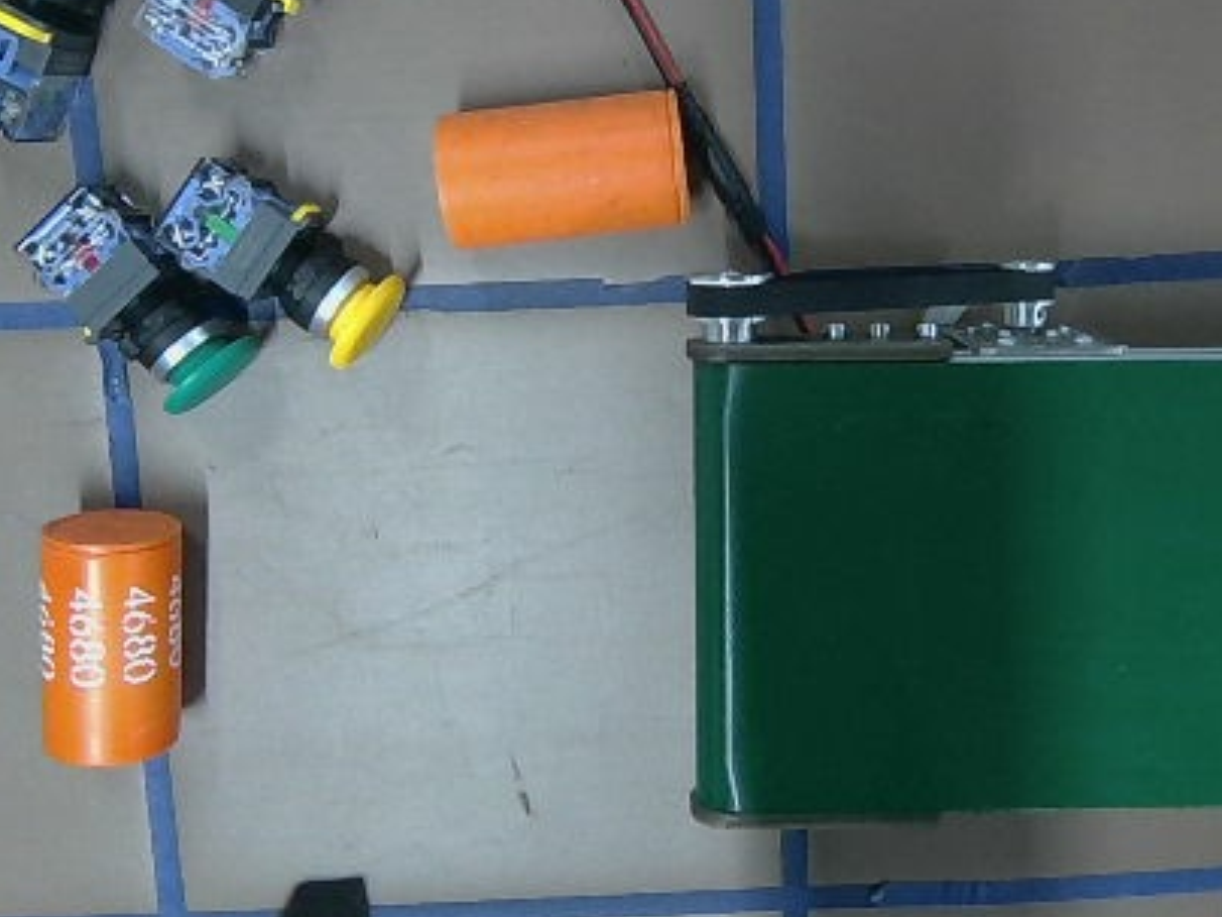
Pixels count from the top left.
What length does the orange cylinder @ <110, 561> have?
That's around 3.5in.

